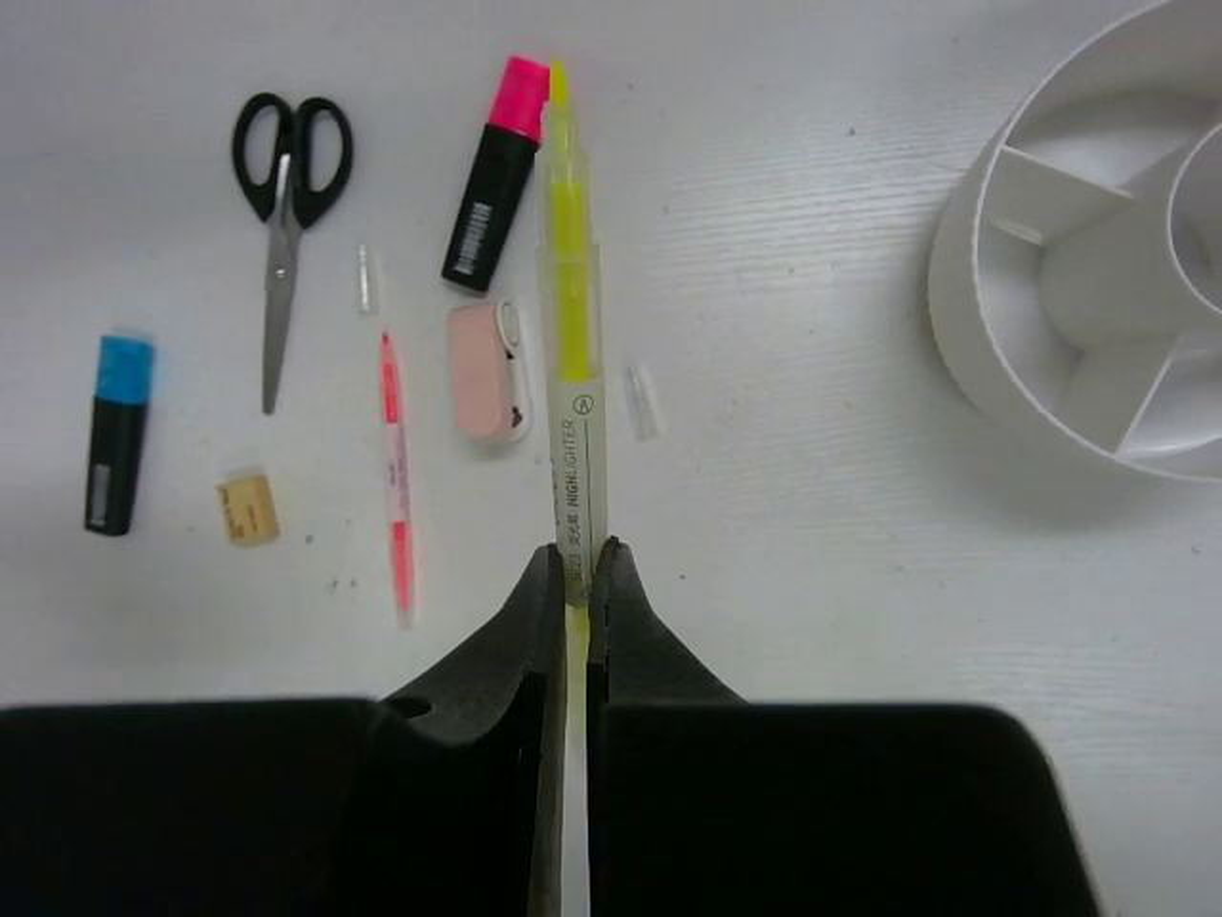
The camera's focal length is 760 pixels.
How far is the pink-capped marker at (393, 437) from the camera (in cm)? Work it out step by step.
Actual size ≈ 14.5 cm
Edges: (387, 333), (406, 622)
Size in pixels = √((406 − 387)² + (622 − 333)²) = 290 px
Distance = focal length × actual size / size in pixels = 760 × 14.5 / 290 = 38.0 cm
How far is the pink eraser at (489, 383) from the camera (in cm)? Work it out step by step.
Actual size ≈ 6.3 cm
Edges: (481, 304), (495, 442)
Size in pixels = √((495 − 481)² + (442 − 304)²) = 139 px
Distance = focal length × actual size / size in pixels = 760 × 6.3 / 139 = 34.4 cm
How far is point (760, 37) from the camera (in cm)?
33.5
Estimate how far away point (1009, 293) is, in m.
0.30
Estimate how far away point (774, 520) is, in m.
0.35
